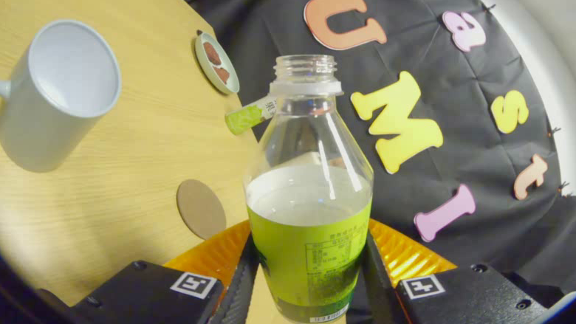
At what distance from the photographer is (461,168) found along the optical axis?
773 millimetres

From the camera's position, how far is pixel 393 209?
2.642ft

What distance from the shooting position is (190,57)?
0.535 meters

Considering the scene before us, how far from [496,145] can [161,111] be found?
1.204 metres

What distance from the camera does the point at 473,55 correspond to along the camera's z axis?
28.06 inches

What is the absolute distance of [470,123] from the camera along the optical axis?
2.482 feet

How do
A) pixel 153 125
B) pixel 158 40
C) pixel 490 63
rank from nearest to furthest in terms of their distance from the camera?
pixel 153 125 < pixel 158 40 < pixel 490 63

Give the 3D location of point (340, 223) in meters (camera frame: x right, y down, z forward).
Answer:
(0.022, 0.031, 0.097)

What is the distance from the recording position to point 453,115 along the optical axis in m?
0.766

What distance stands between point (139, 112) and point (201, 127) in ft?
0.608

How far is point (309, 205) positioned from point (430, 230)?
92.7 centimetres

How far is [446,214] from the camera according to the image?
2.543 feet

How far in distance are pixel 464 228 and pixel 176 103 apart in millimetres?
1113

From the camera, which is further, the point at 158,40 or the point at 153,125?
the point at 158,40

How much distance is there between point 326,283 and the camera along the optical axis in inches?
4.44

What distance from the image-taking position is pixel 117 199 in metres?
0.208

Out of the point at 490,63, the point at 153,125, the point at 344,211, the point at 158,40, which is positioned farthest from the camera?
the point at 490,63

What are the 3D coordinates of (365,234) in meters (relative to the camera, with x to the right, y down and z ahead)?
(0.040, 0.045, 0.116)

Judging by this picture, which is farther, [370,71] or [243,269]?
[370,71]

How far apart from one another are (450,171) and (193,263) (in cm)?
96.4

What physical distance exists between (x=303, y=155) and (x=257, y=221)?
0.042 m

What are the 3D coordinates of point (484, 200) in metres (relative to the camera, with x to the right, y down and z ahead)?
(0.819, 0.236, 0.749)

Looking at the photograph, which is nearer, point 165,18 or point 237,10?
point 165,18
